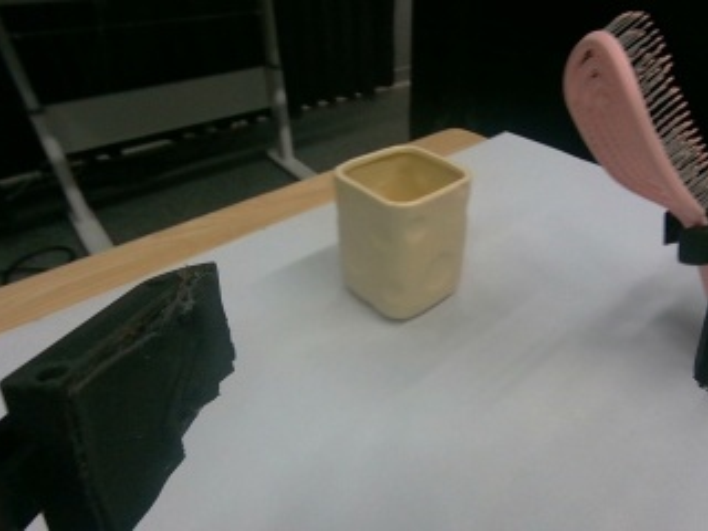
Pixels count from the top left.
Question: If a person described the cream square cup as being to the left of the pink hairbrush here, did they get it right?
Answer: yes

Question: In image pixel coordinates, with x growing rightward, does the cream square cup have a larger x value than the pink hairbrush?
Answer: no

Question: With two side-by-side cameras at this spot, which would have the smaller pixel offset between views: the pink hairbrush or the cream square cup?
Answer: the cream square cup

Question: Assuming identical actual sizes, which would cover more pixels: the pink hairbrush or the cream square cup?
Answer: the pink hairbrush

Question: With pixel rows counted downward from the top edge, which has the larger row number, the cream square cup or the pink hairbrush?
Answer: the cream square cup

